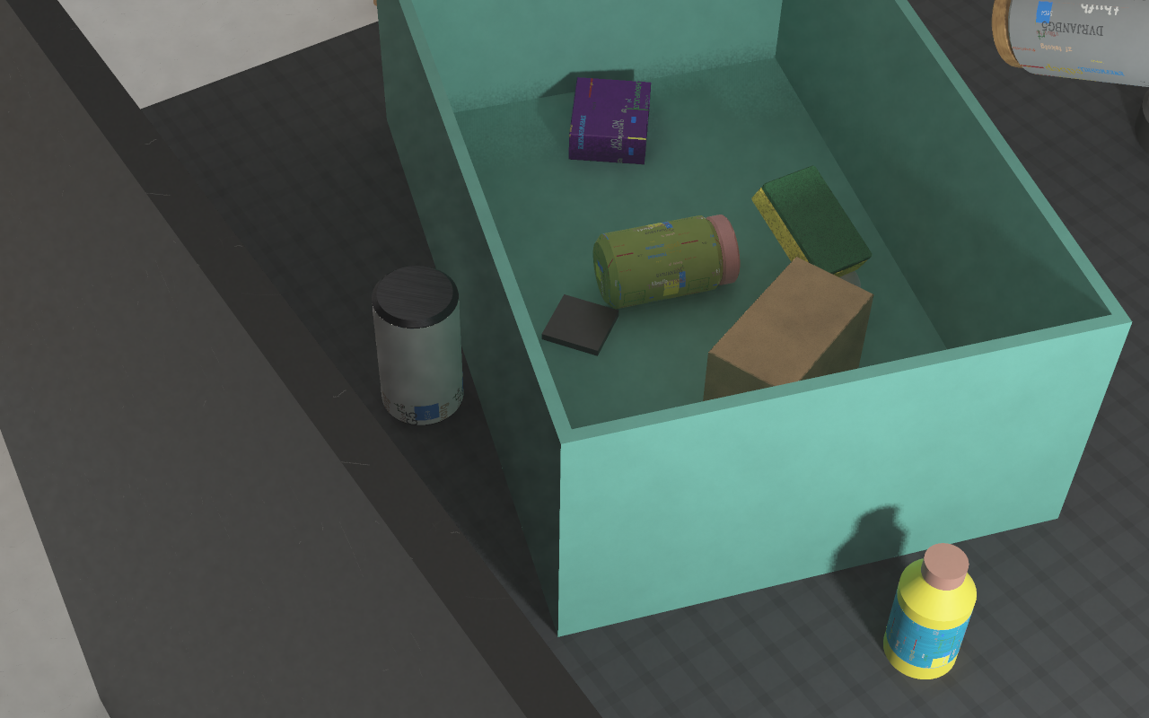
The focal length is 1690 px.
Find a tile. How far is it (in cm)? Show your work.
Position in the image: (580, 325)
Edge pixels: (551, 316), (609, 333)
Size in the image = sqrt((609 - 551)**2 + (333 - 316)**2) = 60 px
Real size ~ 5.1 cm
Distance from the camera = focal length * real size / size in the image = 1690 * 5.1 / 60 = 143.7 cm
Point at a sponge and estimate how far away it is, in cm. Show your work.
Position in the image: (811, 223)
Edge pixels: (780, 178), (843, 275)
Size in the image = sqrt((843 - 780)**2 + (275 - 178)**2) = 116 px
Real size ~ 9.7 cm
Distance from the camera = focal length * real size / size in the image = 1690 * 9.7 / 116 = 141.3 cm
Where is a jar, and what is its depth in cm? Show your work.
Position in the image: (665, 260)
Edge pixels: (595, 274), (738, 246)
Size in the image = sqrt((738 - 595)**2 + (274 - 246)**2) = 146 px
Real size ~ 12.2 cm
Distance from the camera = focal length * real size / size in the image = 1690 * 12.2 / 146 = 141.2 cm
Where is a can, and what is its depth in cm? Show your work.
Position in the image: (418, 345)
Edge pixels: (413, 265), (423, 425)
Size in the image = sqrt((423 - 413)**2 + (425 - 265)**2) = 160 px
Real size ~ 13.2 cm
Distance from the camera = focal length * real size / size in the image = 1690 * 13.2 / 160 = 139.4 cm
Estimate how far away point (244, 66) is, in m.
3.079
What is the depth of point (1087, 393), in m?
1.184
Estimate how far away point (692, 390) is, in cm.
137.7
